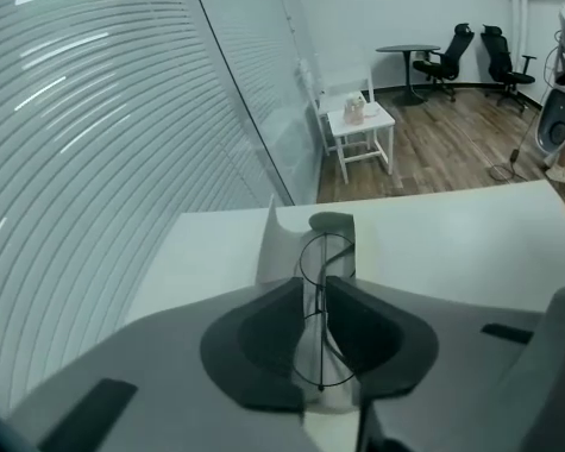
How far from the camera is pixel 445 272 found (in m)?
0.124

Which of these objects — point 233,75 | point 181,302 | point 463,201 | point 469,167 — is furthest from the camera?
point 469,167

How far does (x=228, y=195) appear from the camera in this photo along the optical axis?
515 mm

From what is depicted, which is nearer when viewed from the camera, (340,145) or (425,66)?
(340,145)

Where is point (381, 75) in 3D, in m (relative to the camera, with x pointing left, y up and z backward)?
(-1.345, 2.129, -1.736)

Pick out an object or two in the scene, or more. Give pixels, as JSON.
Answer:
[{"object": "white glasses case", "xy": [288, 245]}, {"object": "thin wire-framed glasses", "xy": [319, 336]}]

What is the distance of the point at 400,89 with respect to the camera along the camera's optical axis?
180.8 centimetres

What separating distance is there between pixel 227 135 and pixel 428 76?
111.20 inches

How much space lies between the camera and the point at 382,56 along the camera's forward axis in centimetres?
151.6

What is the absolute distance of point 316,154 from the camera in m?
1.371

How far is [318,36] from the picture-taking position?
1.485m

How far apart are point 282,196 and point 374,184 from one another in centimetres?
72.5

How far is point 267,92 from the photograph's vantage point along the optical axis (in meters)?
0.655

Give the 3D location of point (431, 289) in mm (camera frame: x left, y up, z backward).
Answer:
(-127, -63, -125)

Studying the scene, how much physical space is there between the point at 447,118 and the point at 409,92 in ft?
2.226

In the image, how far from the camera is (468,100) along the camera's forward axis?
120.3 centimetres

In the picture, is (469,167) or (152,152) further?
(469,167)

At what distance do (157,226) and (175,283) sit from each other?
141 mm
